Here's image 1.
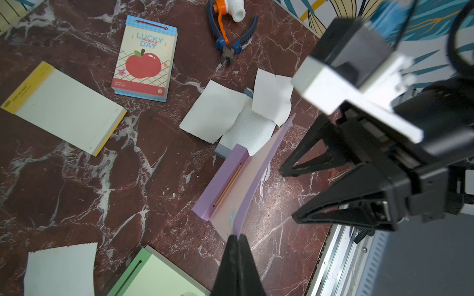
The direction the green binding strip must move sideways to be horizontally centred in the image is right.
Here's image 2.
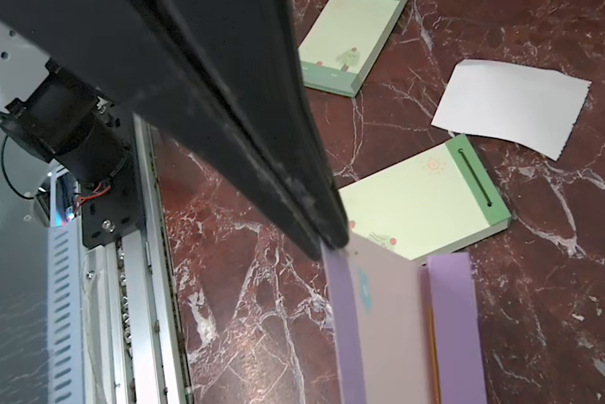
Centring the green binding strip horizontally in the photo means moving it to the left.
